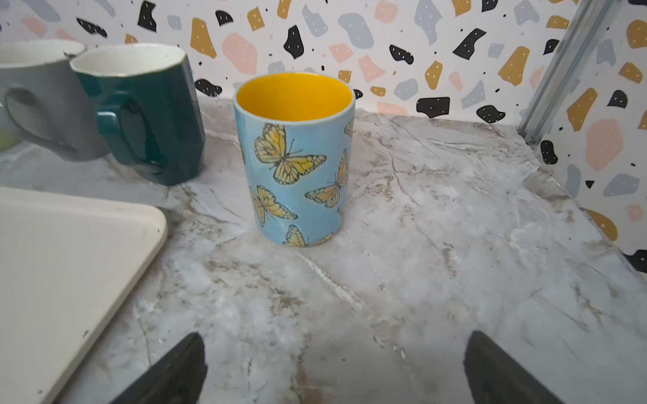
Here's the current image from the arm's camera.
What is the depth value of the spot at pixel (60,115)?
Around 27.7cm.

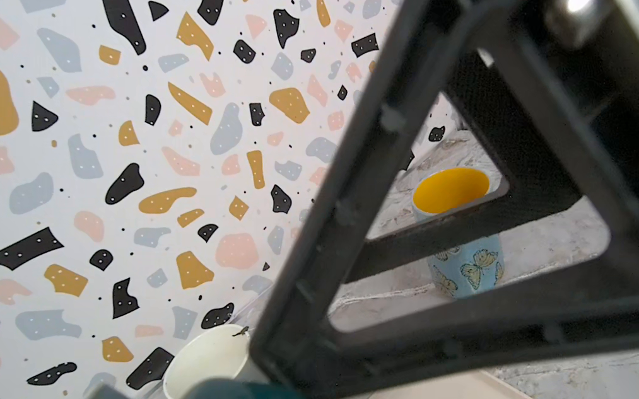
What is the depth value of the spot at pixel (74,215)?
Around 50.8cm.

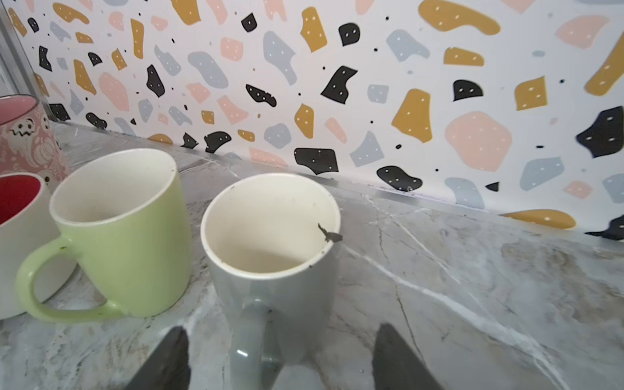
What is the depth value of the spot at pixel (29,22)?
Around 45.8cm.

